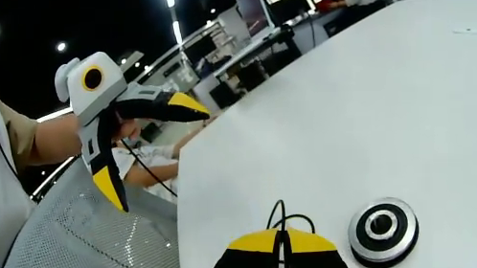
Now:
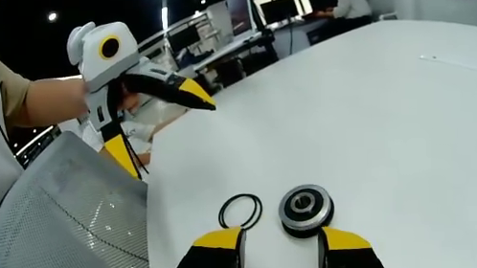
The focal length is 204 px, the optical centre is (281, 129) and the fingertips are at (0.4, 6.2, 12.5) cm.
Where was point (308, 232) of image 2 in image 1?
[387, 263]
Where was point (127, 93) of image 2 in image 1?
[123, 121]
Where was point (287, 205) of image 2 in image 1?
[360, 228]
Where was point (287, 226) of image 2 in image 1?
[360, 255]
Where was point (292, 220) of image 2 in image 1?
[368, 249]
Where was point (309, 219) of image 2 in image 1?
[392, 248]
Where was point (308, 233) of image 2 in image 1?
[387, 264]
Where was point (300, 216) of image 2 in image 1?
[378, 244]
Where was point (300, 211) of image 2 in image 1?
[378, 237]
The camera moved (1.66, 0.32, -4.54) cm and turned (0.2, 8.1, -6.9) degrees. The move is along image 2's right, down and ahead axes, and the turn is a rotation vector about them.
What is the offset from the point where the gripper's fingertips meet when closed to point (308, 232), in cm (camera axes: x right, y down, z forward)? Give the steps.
Match in image 1: (387, 263)
Lens distortion: too large to triangulate
Depth: about 13.5 cm
Right of the camera: about 2.0 cm
Down from the camera: about 7.5 cm
From the fingertips = (right, down, depth) - fingertips = (2.0, 7.5, 13.5) - (0.4, 6.2, 12.5) = (1.6, 1.3, 1.0) cm
Would the fingertips close on that exact spot? maybe
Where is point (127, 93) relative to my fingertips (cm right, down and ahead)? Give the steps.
Match in image 1: (123, 121)
Lens distortion: too large to triangulate
Depth: about 20.9 cm
Right of the camera: about -20.2 cm
Down from the camera: about -4.8 cm
From the fingertips = (right, down, depth) - fingertips = (-20.2, -4.8, 20.9) - (0.4, 6.2, 12.5) = (-20.6, -11.0, 8.4) cm
Would the fingertips close on that exact spot? no
